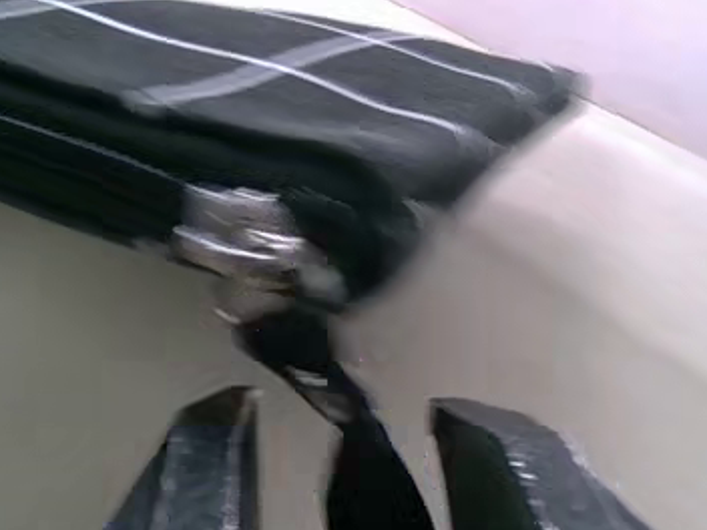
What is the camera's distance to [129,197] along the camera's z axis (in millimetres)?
89

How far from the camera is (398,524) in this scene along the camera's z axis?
0.089 m

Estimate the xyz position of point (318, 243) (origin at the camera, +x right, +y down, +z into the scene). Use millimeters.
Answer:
(-4, -2, 84)

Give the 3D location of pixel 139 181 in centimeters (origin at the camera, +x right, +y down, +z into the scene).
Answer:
(-2.4, -0.9, 8.7)

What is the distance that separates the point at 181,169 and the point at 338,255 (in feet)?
0.064

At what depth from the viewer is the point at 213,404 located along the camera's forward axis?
0.279 ft

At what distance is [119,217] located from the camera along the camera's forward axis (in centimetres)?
9.1

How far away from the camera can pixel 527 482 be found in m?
0.071

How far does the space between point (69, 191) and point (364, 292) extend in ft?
0.123

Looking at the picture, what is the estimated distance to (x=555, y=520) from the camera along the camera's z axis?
2.62 inches

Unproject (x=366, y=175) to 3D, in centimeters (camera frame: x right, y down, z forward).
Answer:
(0.1, -0.9, 8.3)

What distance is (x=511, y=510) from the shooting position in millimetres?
71

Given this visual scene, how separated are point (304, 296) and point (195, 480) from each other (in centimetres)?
2.5

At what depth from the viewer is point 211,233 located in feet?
0.279

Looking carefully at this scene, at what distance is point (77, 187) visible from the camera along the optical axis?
92 millimetres

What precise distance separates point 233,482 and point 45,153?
47mm
